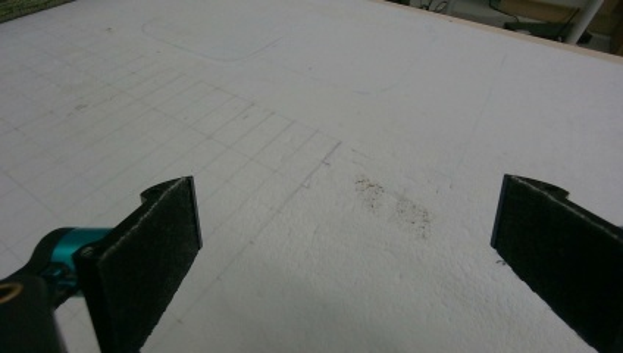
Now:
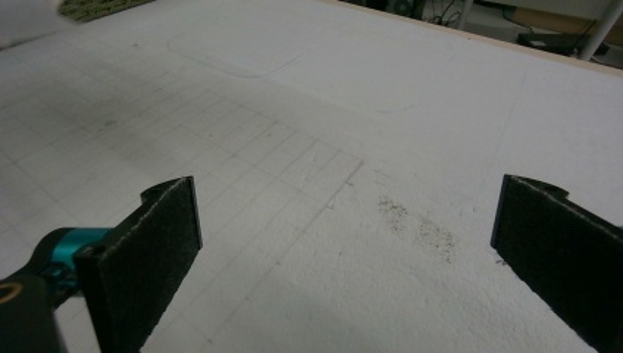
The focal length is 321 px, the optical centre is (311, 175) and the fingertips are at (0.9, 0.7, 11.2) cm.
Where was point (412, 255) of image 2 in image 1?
[387, 231]
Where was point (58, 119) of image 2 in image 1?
[24, 104]
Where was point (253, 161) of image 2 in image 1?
[228, 142]
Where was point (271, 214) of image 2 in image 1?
[245, 194]
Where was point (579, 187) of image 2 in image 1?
[554, 163]
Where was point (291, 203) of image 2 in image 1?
[266, 183]
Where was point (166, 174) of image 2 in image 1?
[138, 157]
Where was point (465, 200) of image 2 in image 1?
[442, 178]
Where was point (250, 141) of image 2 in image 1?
[226, 124]
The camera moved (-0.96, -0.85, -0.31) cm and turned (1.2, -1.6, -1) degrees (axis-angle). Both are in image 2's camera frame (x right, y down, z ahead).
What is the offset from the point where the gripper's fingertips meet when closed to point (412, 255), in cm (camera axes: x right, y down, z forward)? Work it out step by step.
Same point in image 1: (387, 231)
Lens distortion: small
Corrected for the turn = (387, 231) rotated by (-1.2, 1.6, 1) degrees = (396, 240)
Parallax in x = 396 - 412 = -16 px
Pixels from centre = 396 - 311 = 85 px
Depth = (focal length * move right - pixels from centre * move ahead) / parallax = (321 * (-0.96) - 85 * (-0.31)) / (-16) = (-308.16 - (-26.35)) / (-16) = -281.81 / (-16) = 17.6 cm
Right of the camera = (x - centre x) * depth / focal length = (412 - 311) * 17.6 / 321 = 5.5 cm
Down from the camera = (y - centre y) * depth / focal length = (255 - 175) * 17.6 / 321 = 4.4 cm
From the fingertips = (right, down, depth) - fingertips = (5.5, 4.4, 17.6) - (0.9, 0.7, 11.2) = (4.6, 3.7, 6.4) cm
Would closing now pinch that exact spot? no
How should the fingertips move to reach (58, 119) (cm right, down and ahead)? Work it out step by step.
Same point in image 1: (24, 104)
Lens distortion: small
Corrected for the turn = (24, 104) rotated by (-1.2, 1.6, 1) degrees = (42, 108)
Parallax in x = 42 - 58 = -16 px
Pixels from centre = 42 - 311 = -269 px
Depth = (focal length * move right - pixels from centre * move ahead) / parallax = (321 * (-0.96) - (-269) * (-0.31)) / (-16) = (-308.16 - 83.39) / (-16) = -391.55 / (-16) = 24.5 cm
Right of the camera ~ -19.6 cm
Down from the camera ~ -4.3 cm
From the fingertips = (right, down, depth) - fingertips = (-19.6, -4.3, 24.5) - (0.9, 0.7, 11.2) = (-20.5, -5.0, 13.3) cm
Would closing now pinch that exact spot? no
